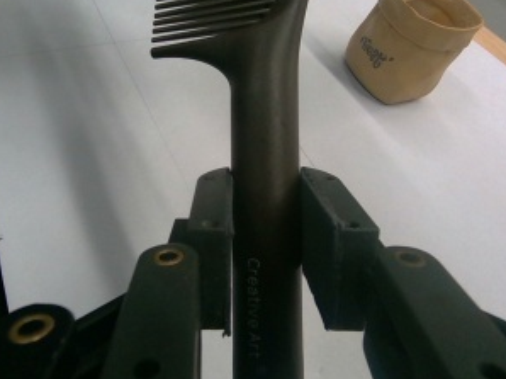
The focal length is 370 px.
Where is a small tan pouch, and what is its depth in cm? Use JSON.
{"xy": [410, 41], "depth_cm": 27.7}
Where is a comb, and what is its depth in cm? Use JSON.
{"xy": [264, 80], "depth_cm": 9.0}
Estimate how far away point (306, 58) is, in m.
0.343
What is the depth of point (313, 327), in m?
0.199
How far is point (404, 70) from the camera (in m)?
0.292
